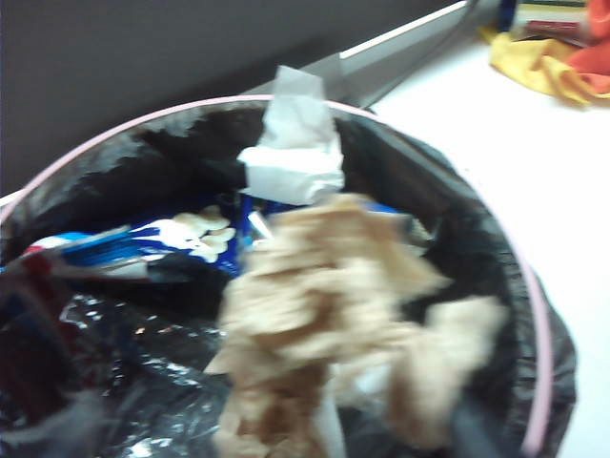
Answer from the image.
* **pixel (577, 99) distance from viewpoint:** 62.3 centimetres.
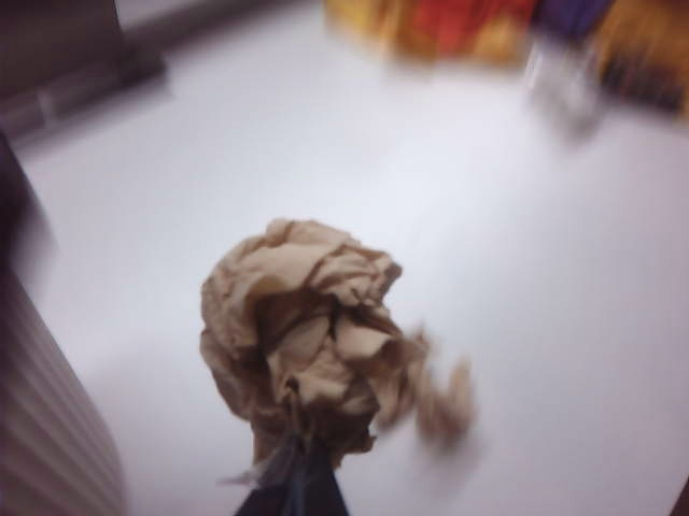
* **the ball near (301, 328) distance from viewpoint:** 9.8 centimetres.
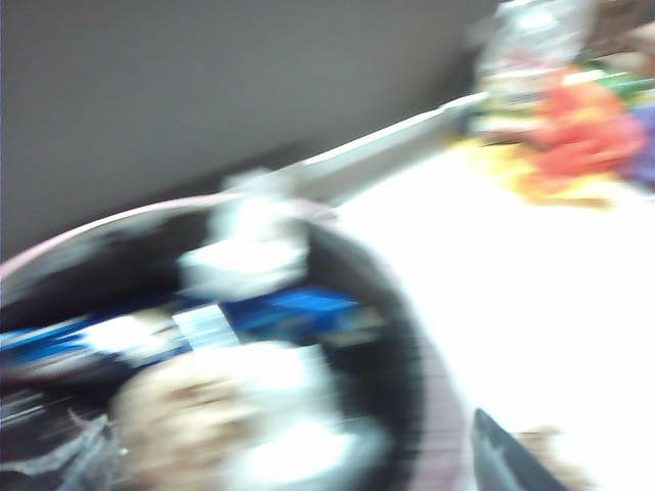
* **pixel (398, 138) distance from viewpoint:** 83.2 centimetres.
